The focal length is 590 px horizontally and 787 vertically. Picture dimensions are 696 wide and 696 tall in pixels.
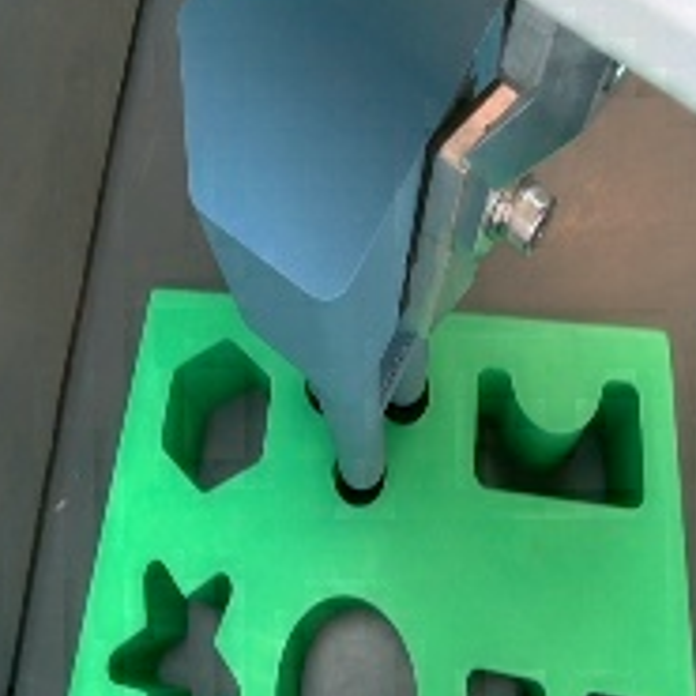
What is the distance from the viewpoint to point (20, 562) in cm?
29.4

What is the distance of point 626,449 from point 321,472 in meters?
0.127

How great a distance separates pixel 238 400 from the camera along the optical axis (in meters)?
0.312

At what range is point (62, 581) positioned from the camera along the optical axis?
0.979ft

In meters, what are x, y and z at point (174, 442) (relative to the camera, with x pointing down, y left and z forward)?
(0.034, 0.083, 0.276)

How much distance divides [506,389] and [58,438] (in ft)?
0.788

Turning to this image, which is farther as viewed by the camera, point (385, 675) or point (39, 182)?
point (39, 182)

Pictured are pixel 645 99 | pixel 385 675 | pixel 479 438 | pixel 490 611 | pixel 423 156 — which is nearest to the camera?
pixel 423 156

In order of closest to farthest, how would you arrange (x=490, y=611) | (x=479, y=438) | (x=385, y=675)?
(x=490, y=611), (x=385, y=675), (x=479, y=438)

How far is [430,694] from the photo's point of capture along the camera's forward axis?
0.222m

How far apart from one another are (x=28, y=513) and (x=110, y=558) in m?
0.085

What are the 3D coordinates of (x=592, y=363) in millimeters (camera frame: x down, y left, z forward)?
(4, -99, 250)

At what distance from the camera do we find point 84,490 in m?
0.311

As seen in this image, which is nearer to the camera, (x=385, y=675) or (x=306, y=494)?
(x=306, y=494)

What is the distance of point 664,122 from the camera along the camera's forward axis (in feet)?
1.098

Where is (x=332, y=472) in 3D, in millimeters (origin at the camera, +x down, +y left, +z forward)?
(39, 7, 250)

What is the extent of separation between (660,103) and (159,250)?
0.963 ft

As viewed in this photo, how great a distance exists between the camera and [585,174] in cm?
33.1

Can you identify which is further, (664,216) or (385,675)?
(664,216)

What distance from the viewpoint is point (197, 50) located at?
0.129 m

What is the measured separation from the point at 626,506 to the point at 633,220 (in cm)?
12.4

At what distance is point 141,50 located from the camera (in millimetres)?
397

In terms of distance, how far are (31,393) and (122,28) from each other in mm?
202
